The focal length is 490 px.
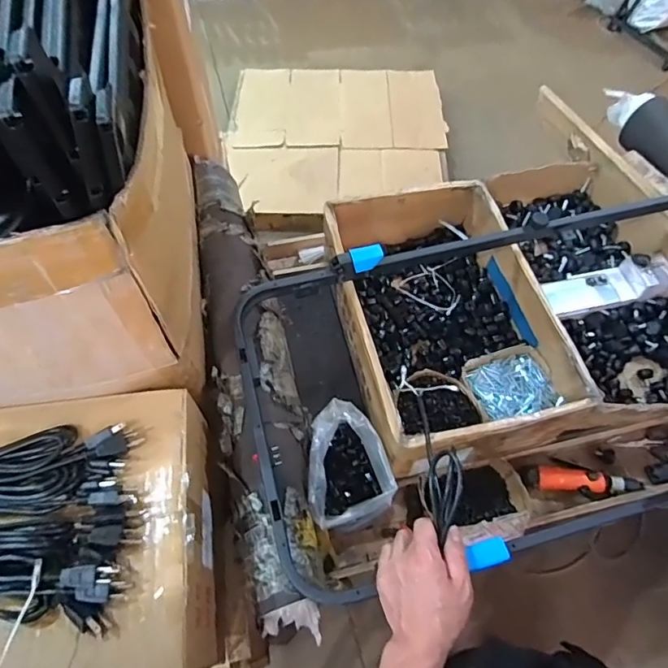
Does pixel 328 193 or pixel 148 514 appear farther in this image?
pixel 328 193

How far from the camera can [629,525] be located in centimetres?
140.0

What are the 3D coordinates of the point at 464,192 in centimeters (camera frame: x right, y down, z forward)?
(27.1, -29.5, 101.4)

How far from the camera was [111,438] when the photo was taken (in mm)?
627

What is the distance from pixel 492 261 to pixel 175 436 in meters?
0.727

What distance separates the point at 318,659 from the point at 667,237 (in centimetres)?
130.1

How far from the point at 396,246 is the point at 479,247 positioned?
0.188 meters

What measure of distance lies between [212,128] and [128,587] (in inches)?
39.14

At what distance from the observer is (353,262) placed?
80.9cm

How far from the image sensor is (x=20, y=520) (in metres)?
0.608

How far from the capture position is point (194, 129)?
3.167ft

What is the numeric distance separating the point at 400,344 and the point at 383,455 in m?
0.287

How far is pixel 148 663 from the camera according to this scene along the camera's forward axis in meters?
0.520

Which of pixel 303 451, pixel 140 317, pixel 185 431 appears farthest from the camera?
pixel 303 451

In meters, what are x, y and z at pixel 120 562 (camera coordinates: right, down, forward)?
(-0.249, 0.267, 0.569)

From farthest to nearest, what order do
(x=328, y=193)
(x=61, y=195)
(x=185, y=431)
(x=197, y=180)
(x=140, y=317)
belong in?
(x=328, y=193) > (x=197, y=180) > (x=185, y=431) > (x=140, y=317) > (x=61, y=195)

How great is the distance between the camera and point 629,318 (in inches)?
38.61

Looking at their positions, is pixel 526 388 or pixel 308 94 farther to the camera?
pixel 308 94

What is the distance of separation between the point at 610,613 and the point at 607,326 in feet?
2.971

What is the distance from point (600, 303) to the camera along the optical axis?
3.372 feet

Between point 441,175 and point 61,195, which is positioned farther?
point 441,175

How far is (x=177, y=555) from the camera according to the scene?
571 mm

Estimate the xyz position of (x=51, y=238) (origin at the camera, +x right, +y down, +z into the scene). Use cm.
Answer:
(-26.5, -8.9, 45.8)
